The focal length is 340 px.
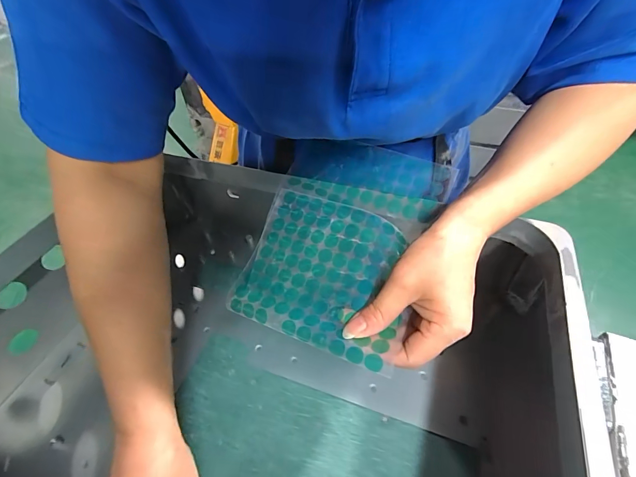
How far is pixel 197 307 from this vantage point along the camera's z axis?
0.386 m

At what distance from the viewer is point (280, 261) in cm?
28.0

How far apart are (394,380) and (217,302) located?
0.689ft

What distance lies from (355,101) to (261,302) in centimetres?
16.7

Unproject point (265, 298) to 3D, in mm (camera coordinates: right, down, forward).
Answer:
(-41, 47, 263)

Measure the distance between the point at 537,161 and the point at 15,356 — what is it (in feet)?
1.587

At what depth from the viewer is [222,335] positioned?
1.195 ft

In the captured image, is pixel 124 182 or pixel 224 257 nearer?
pixel 124 182

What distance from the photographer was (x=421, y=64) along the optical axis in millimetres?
223

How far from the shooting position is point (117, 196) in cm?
25.9

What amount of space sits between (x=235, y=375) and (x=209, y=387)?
0.086 feet

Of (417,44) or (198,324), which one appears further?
(198,324)

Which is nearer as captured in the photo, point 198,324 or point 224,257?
point 198,324

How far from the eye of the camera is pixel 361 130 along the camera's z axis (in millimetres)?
272

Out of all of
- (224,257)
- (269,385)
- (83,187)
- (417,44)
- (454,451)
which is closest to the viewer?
(417,44)

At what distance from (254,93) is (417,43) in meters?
0.115

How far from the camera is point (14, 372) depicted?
1.078 feet

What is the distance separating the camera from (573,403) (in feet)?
0.576

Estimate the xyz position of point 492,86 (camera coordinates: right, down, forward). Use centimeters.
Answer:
(14.0, -12.1, 27.1)

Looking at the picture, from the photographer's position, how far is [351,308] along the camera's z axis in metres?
0.244

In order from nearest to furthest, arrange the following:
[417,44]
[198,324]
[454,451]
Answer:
1. [417,44]
2. [454,451]
3. [198,324]

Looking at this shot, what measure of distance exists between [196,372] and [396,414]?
0.195 metres

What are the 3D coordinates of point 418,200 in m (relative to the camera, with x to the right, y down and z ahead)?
(0.085, -0.032, 0.288)
